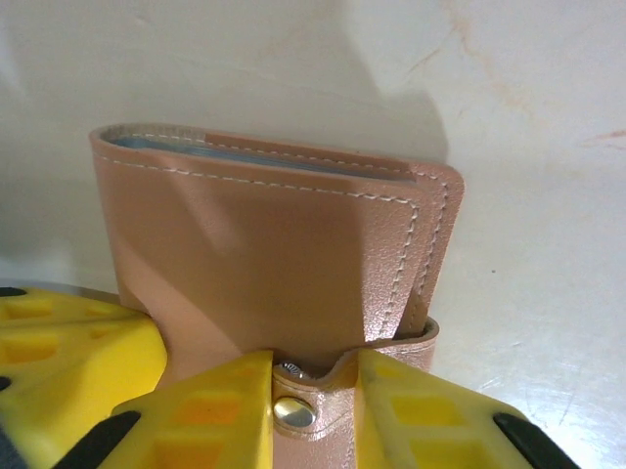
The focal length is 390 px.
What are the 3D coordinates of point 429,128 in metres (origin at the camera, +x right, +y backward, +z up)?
(0.025, -0.080, 0.022)

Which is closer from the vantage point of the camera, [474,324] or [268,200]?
[268,200]

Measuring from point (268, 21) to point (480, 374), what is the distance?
0.345 feet

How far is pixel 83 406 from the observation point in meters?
0.08

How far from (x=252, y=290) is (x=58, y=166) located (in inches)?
2.42

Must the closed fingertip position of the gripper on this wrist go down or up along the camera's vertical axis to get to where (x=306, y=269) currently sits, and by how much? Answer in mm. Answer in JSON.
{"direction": "up", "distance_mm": 26}

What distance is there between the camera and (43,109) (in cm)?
9.1

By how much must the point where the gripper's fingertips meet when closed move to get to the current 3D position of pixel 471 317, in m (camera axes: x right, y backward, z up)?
(0.041, -0.006, 0.012)

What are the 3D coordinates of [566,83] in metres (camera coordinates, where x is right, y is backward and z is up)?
(0.049, -0.073, 0.029)

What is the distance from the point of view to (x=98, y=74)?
0.09m

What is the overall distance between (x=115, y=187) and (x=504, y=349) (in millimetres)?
105

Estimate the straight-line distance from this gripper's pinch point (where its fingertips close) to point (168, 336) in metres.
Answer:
0.04

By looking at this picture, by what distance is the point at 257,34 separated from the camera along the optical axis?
0.253 feet

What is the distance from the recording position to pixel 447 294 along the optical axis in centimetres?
9.8

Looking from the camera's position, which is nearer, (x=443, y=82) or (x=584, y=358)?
(x=443, y=82)

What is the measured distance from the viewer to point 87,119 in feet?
0.30

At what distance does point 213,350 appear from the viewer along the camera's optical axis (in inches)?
3.81

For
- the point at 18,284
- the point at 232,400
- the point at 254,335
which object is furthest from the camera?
the point at 18,284

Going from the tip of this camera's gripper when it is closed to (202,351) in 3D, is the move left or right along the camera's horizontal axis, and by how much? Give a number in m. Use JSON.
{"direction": "left", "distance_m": 0.029}

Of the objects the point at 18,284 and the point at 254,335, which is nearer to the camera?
the point at 254,335

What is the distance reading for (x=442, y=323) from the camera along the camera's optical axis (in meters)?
0.10

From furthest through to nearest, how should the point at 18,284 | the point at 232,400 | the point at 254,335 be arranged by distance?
the point at 18,284, the point at 254,335, the point at 232,400

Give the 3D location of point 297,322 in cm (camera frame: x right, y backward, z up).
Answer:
(-0.3, -8.8, -2.0)

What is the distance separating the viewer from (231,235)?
0.08 meters

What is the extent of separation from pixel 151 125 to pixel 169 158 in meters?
0.02

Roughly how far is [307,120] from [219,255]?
0.04 metres

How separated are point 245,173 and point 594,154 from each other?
0.232 ft
